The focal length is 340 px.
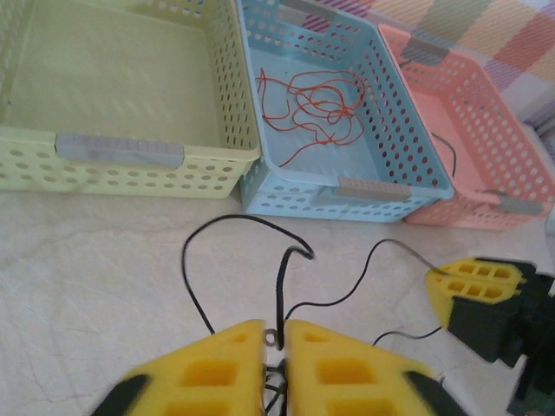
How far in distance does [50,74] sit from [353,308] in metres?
0.371

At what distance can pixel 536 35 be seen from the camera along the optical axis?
57.3cm

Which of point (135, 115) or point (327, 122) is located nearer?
point (135, 115)

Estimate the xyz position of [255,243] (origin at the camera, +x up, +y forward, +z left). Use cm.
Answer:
(-3.2, 32.2, 1.6)

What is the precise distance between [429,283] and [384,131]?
237 millimetres

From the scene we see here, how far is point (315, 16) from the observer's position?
0.449m

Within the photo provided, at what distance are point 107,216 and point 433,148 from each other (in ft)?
1.084

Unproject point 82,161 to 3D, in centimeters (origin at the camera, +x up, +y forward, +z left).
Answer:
(3.4, 24.1, 13.5)

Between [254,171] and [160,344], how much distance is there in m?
0.155

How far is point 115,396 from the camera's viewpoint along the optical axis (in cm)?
5.9

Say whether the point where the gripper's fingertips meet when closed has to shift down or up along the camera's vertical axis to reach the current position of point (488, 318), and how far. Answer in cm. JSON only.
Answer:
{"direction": "down", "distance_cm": 3.5}

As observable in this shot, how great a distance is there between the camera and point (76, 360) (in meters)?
0.225

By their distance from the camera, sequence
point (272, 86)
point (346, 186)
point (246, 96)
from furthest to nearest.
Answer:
1. point (272, 86)
2. point (246, 96)
3. point (346, 186)

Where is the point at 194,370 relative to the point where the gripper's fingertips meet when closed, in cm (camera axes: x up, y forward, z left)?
(0.2, -2.4, 1.7)

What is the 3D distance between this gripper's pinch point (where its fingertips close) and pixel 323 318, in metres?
0.230

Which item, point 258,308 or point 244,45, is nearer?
point 258,308

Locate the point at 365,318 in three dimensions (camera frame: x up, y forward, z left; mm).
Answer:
(-105, 325, -89)

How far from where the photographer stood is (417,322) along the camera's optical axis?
34.5cm

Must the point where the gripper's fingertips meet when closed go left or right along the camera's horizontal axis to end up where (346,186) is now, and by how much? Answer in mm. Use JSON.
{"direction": "right", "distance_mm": 60}

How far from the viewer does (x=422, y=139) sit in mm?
379

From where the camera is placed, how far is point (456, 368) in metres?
0.335

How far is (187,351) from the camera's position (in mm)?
73

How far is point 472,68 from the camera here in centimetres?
55.0

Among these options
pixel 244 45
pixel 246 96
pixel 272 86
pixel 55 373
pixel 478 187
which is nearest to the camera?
pixel 55 373

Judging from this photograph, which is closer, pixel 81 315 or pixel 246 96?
pixel 81 315

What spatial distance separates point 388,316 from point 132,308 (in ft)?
0.779

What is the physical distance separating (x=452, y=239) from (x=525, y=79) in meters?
0.447
